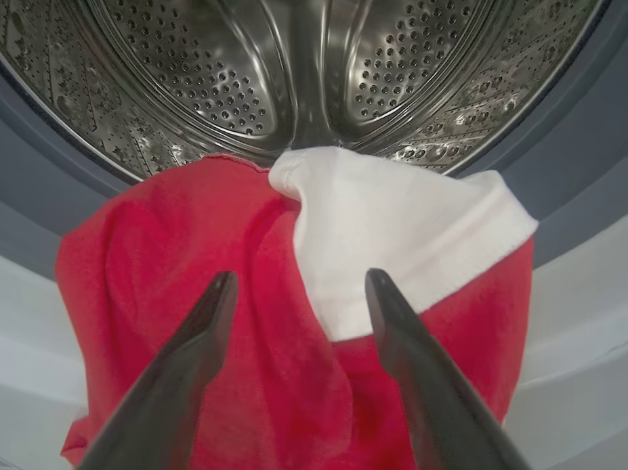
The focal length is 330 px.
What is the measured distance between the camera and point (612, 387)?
0.180 m

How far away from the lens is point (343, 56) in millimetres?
350

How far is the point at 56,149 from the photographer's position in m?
0.153

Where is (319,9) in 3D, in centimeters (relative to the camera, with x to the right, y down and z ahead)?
(0.6, -22.2, 31.1)

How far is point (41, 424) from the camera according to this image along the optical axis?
20.1 centimetres

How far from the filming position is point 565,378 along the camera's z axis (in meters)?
0.176

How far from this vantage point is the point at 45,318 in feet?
0.502

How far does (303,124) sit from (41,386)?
13.42 inches

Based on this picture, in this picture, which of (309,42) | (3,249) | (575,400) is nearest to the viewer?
(3,249)

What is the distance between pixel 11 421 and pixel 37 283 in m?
0.143

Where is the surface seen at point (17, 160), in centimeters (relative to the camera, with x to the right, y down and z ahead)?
(-12.9, -3.2, 13.3)

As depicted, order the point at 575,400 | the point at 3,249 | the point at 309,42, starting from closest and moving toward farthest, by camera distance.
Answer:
1. the point at 3,249
2. the point at 575,400
3. the point at 309,42

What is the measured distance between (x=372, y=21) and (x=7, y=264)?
360mm

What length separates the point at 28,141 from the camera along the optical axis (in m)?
0.141

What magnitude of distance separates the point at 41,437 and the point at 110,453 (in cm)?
25.7

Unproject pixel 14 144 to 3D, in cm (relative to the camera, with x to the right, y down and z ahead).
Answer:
(-13.3, -4.0, 13.4)

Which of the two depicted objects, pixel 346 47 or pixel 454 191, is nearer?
pixel 454 191

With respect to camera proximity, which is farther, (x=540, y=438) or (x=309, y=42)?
(x=309, y=42)

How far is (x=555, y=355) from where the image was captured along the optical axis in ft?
0.570

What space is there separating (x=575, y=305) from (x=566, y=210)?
58 mm

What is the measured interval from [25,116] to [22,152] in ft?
0.073

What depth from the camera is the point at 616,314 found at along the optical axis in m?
0.157

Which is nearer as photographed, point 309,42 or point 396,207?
point 396,207
